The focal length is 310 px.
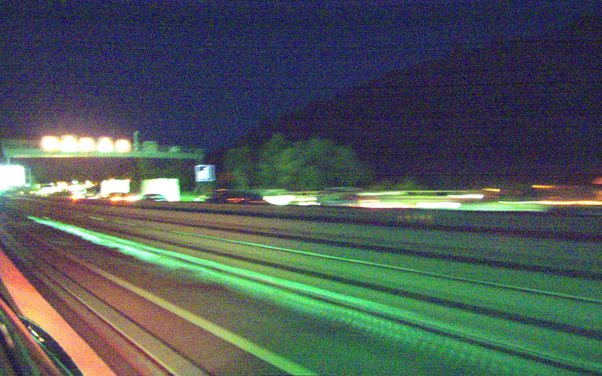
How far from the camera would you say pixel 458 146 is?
236 feet

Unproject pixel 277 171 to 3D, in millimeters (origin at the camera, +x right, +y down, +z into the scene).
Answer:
(-2304, -1917, 39438)

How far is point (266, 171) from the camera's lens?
42391 millimetres

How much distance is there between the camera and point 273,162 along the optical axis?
41.0 metres

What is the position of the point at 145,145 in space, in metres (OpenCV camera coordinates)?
(-20.87, -5.55, 43.09)

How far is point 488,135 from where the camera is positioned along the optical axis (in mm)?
70535

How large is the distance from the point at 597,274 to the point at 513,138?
77.8m

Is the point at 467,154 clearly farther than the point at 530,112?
Yes

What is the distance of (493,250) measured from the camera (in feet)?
6.64

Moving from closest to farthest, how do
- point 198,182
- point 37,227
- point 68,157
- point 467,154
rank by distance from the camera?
point 37,227
point 68,157
point 198,182
point 467,154

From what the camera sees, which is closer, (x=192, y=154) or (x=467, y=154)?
(x=192, y=154)

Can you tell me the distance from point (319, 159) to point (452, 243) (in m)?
36.1

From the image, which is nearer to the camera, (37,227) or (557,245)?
(557,245)

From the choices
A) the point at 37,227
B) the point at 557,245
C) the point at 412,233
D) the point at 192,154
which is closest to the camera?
the point at 557,245

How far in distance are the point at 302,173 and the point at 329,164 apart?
353cm

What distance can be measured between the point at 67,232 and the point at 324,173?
29.3 m

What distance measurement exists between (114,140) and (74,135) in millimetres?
4321

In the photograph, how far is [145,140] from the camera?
4328cm

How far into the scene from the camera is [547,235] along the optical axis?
1758 millimetres

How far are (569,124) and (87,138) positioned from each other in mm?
72167

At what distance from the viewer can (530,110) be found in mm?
62861

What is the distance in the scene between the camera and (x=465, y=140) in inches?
2789

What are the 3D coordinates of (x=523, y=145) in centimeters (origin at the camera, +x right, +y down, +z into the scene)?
(4461, -788, 6141)
